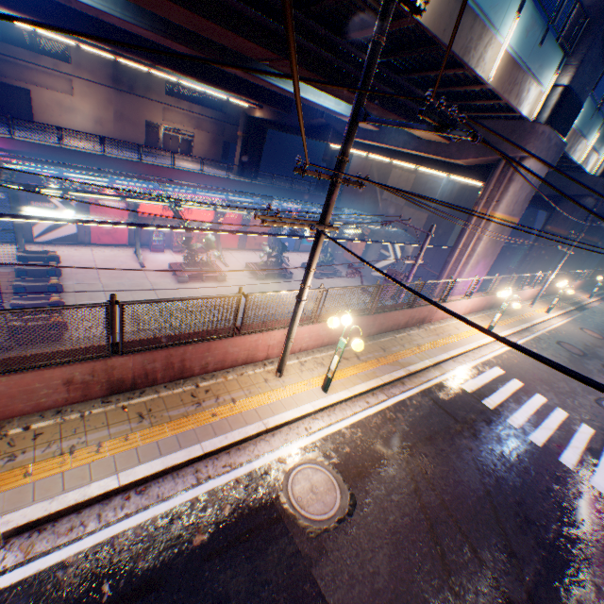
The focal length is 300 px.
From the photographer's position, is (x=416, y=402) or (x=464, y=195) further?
(x=464, y=195)

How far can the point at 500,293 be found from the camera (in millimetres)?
13602

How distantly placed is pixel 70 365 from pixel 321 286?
581 cm

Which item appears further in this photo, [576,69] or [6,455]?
[576,69]

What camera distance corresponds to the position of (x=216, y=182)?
28078 millimetres

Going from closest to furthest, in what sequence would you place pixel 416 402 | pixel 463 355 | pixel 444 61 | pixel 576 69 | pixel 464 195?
pixel 444 61, pixel 416 402, pixel 463 355, pixel 576 69, pixel 464 195

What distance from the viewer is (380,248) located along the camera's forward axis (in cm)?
3262

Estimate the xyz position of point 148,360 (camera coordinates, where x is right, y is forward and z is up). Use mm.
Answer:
(-3198, 6297, -1230)

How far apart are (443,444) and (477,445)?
3.53 ft

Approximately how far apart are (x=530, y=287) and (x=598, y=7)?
15.1 meters

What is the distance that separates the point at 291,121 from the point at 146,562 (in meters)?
31.4

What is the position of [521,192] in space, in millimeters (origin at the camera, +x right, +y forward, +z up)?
(11727, 16141, 5826)

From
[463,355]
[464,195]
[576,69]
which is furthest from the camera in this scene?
[464,195]

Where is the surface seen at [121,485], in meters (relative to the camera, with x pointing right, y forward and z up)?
(-2.92, 4.87, -2.96)

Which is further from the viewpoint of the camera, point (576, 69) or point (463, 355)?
point (576, 69)

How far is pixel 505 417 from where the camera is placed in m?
9.47

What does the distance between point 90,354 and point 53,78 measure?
44085 millimetres

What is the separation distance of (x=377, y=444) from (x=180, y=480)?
4362 millimetres

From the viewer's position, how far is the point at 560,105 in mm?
13867

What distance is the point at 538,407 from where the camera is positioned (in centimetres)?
1049

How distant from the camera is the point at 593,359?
15.9 metres

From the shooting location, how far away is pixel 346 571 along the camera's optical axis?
4.82 meters

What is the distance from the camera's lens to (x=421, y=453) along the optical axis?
733 centimetres
